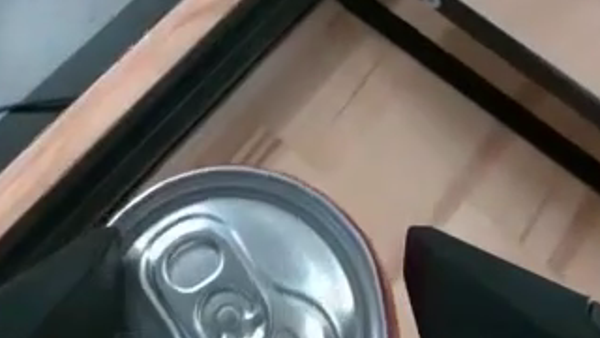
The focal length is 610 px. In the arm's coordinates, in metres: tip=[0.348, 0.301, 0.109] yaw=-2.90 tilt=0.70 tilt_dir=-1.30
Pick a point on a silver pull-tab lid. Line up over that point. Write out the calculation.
Silver pull-tab lid: at (244, 314)
Going straight down, the gripper lands at: (268, 258)
Offset right in the image ≈ -0.005 m
Offset up in the image ≈ -0.010 m
Image right, in the arm's axes = (cos(yaw), sin(yaw)) = (cos(-2.90), sin(-2.90)) = (-0.971, -0.239)
Image up, in the arm's axes = (-sin(yaw), cos(yaw)) = (0.239, -0.971)
Move = offset right × image right + offset up × image up = -0.005 × (-0.971, -0.239) + (-0.010) × (0.239, -0.971) = (0.002, 0.011) m
Target = tip + move = (0.348, 0.301) + (0.002, 0.011) = (0.350, 0.312) m
Length of the move = √(0.002² + 0.011²) = 0.011 m
Lined up before the move (within 0.02 m)? 0.011 < 0.02, so yes
